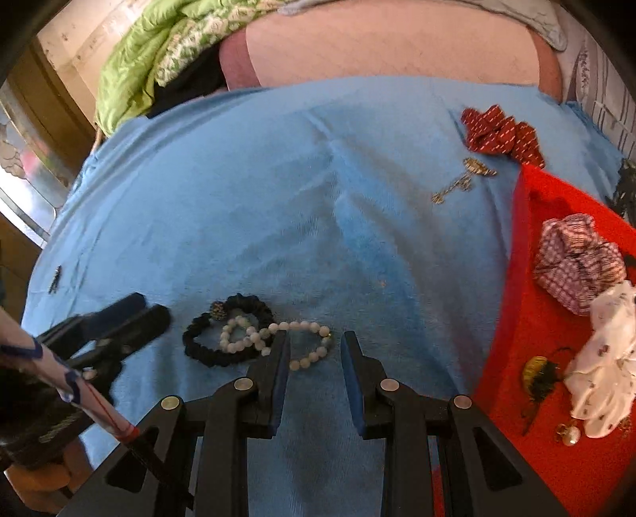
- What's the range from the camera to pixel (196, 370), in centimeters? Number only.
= 13.7
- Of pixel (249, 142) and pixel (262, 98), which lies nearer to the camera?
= pixel (249, 142)
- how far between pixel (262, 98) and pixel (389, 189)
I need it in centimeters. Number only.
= 34.0
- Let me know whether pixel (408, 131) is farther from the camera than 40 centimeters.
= no
